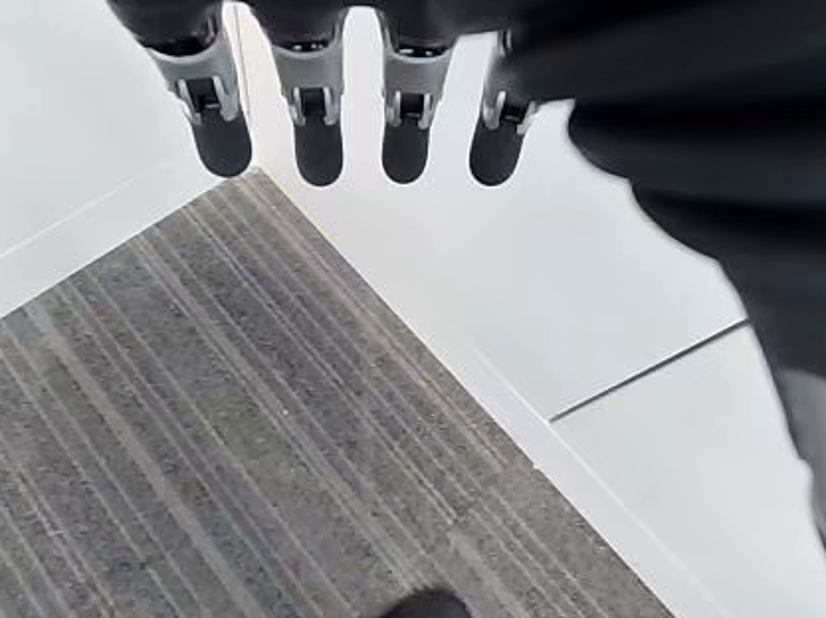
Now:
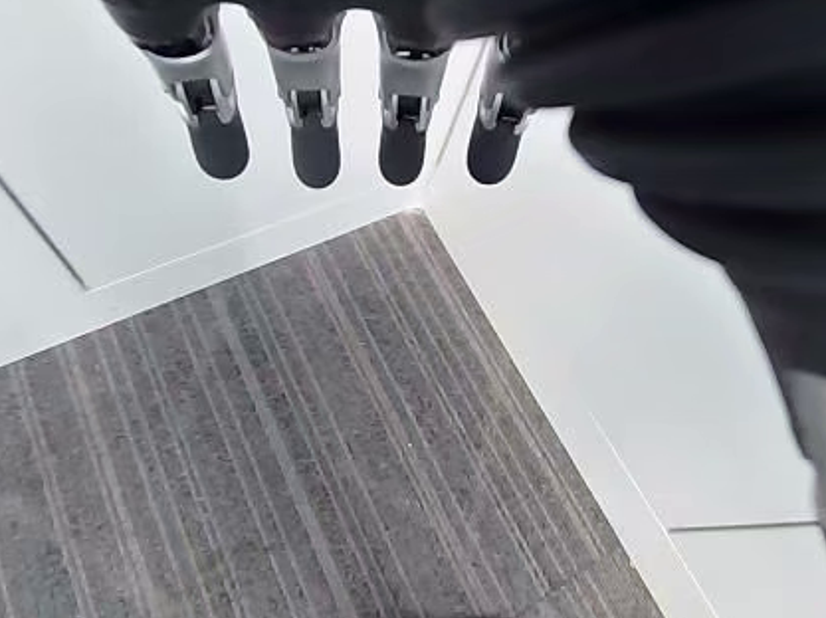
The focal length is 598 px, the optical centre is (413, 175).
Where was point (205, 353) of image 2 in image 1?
[34, 376]
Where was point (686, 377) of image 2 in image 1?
[502, 262]
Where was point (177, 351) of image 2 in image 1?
[1, 381]
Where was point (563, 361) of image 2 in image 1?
[415, 282]
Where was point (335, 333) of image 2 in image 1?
[184, 318]
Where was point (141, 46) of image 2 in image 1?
on the gripper
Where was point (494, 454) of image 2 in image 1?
[377, 396]
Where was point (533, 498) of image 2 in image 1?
[425, 429]
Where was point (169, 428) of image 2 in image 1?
[7, 467]
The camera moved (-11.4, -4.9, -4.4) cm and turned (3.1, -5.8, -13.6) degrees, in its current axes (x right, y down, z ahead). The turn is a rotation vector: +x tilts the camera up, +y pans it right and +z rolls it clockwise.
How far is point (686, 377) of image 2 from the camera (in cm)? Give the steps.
Match in image 1: (502, 262)
Lens distortion: small
With the camera's turn undone = (502, 262) rotated by (-3.1, 5.8, 13.6) degrees = (538, 323)
Disparity in x = 538 - 686 = -148 px
Pixels from centre = 538 - 413 = 125 px
Depth = (focal length × move right - pixels from centre × move ahead) / disparity = (598 × (-11.4) - 125 × (-4.4)) / (-148) = (-6817.2 - (-550)) / (-148) = -6267.2 / (-148) = 42.3 cm
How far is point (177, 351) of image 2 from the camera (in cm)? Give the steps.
Match in image 1: (1, 381)
Lens distortion: small
With the camera's turn undone = (1, 381) rotated by (-3.1, 5.8, 13.6) degrees = (41, 311)
Disparity in x = 41 - 177 = -136 px
Pixels from centre = 41 - 413 = -372 px
Depth = (focal length × move right - pixels from centre × move ahead) / disparity = (598 × (-11.4) - (-372) × (-4.4)) / (-136) = (-6817.2 - 1636.8) / (-136) = -8454 / (-136) = 62.2 cm
